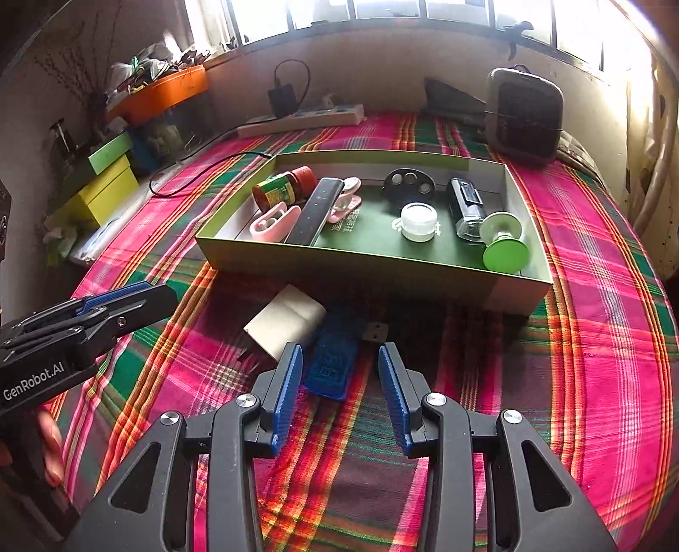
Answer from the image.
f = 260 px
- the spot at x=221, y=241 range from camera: 16.5 centimetres
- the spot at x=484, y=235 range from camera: 16.8 centimetres
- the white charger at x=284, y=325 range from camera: 13.8 centimetres
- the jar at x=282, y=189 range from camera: 21.8 centimetres
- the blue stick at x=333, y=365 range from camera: 12.7 centimetres
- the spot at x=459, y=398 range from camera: 11.7 centimetres
